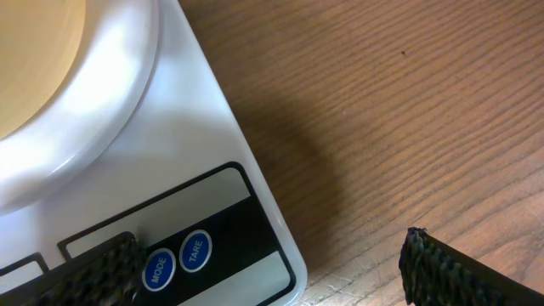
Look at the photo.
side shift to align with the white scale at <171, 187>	Left: 3.6cm.
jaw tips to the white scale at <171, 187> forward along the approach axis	1.3cm.
